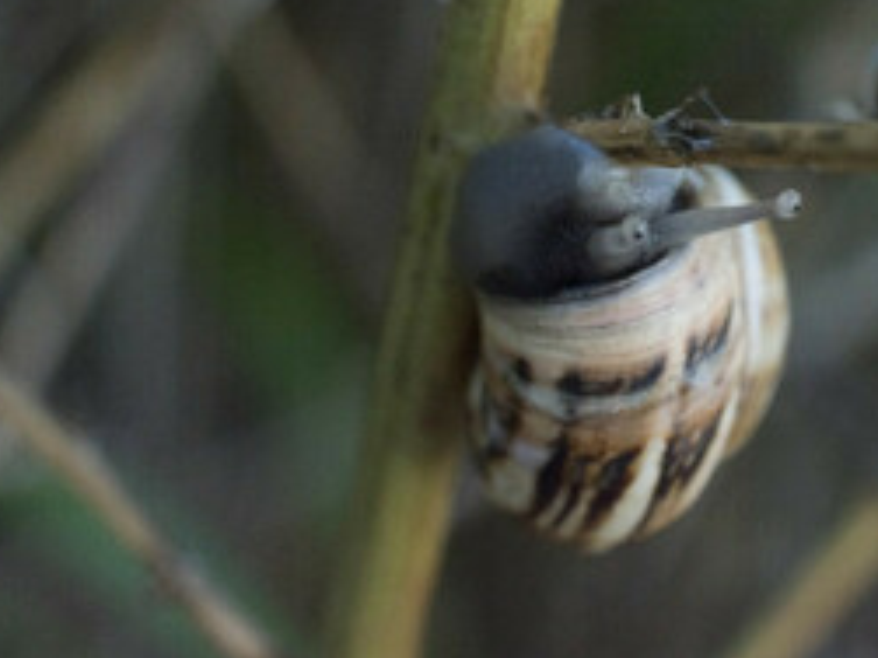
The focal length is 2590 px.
the striped snail shell at pixel (613, 330) depth value: 4.4 inches.
sensor-to-surface at (571, 404) distance: 4.4 inches.
depth of the surface at (708, 327): 4.4 inches.
depth at the surface at (617, 348): 4.4 inches.
